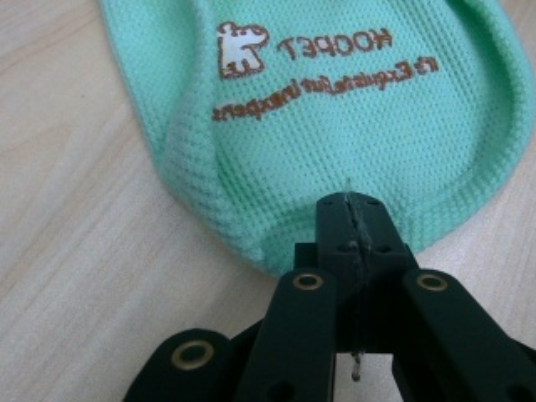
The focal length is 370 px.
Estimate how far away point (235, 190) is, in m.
0.115
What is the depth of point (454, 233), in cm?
12.3
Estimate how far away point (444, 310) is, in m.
0.062
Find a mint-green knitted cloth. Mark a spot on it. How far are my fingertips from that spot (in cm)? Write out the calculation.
Where the fingertips would meet: at (346, 225), depth ≈ 11.4 cm
Mint-green knitted cloth: at (309, 99), depth ≈ 12.7 cm
Ahead = object depth - fingertip depth = 12.7 - 11.4 = 1.3 cm
Right of the fingertips ≈ -1.2 cm
Down from the fingertips ≈ -4.3 cm
Distance = sqrt(ahead^2 + right^2 + down^2) = sqrt(1.3^2 + (-1.2)^2 + (-4.3)^2) = 4.6 cm
